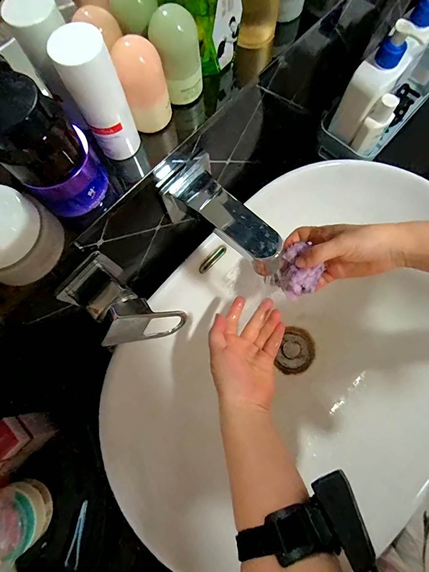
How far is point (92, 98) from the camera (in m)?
0.212
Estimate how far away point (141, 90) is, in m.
0.231
